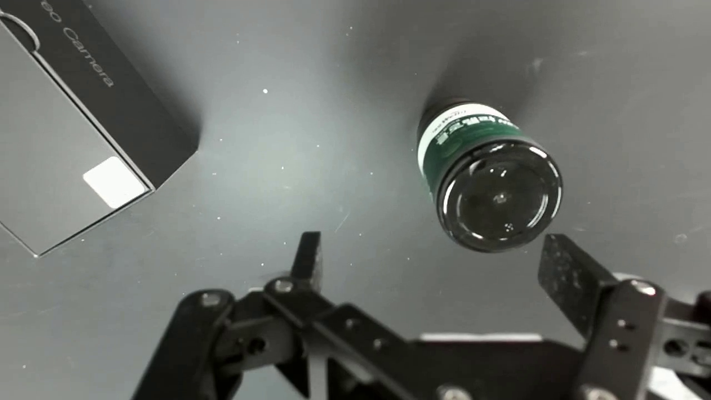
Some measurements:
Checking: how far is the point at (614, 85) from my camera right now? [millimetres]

298 millimetres

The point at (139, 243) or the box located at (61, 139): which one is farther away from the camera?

The point at (139, 243)

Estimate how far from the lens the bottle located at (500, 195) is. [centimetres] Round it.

21 centimetres

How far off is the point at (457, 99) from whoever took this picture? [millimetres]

300 millimetres

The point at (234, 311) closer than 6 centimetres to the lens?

No

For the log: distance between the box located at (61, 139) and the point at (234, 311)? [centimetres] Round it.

20 centimetres

